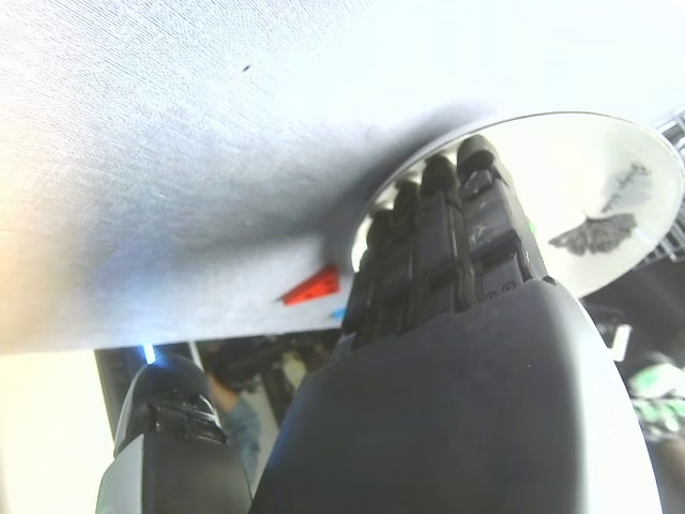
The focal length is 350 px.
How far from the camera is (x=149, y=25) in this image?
0.250ft

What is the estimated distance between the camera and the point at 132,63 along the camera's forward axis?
82 mm

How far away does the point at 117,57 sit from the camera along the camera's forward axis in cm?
7.9

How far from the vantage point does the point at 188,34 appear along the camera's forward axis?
82mm

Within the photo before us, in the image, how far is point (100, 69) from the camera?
80 millimetres

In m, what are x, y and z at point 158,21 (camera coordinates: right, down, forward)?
(-0.046, -0.056, 0.077)

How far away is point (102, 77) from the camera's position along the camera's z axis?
0.268ft

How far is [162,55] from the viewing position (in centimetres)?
8.4

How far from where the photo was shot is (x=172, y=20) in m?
0.078

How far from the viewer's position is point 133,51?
79mm
